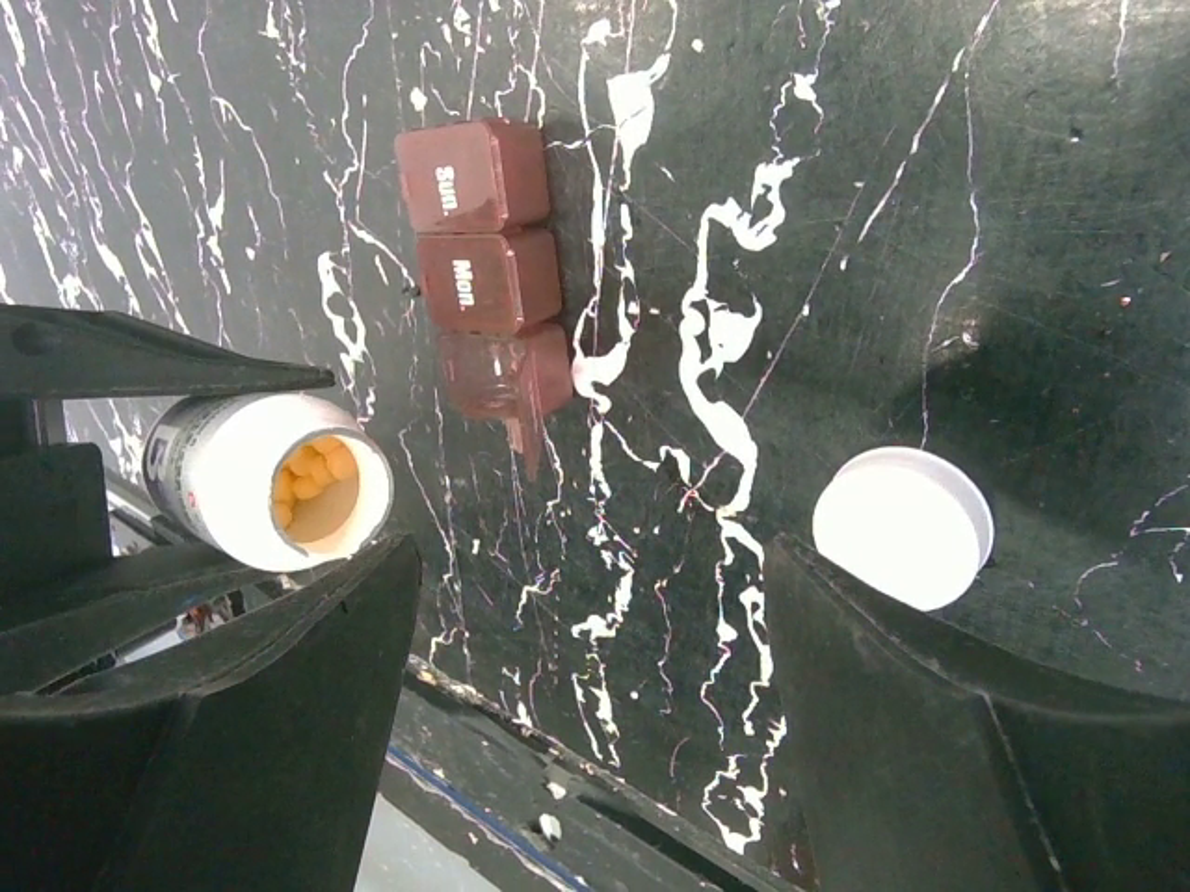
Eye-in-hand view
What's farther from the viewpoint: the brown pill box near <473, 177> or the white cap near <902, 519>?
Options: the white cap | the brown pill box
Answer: the brown pill box
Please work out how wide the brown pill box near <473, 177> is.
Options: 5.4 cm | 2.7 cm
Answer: 2.7 cm
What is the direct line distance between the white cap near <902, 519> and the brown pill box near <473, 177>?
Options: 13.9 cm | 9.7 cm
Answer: 13.9 cm
